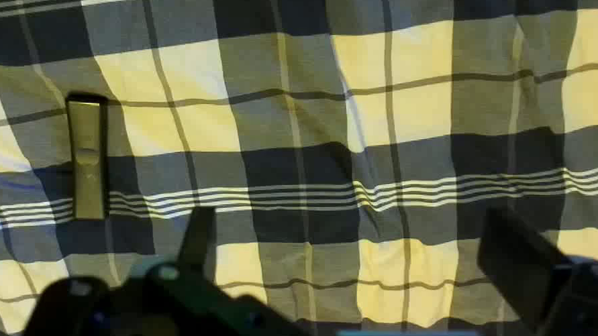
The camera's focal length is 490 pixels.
the spot at column 499, row 46 distance to camera:
60 centimetres.
the spot at column 141, row 198 depth value:
69 centimetres.
the spot at column 474, row 230 distance from lens:
71 centimetres.
nearest pick (the spot at column 7, row 87, the spot at column 38, row 247):
The spot at column 7, row 87.
the spot at column 323, row 216 camera distance:
70 centimetres.
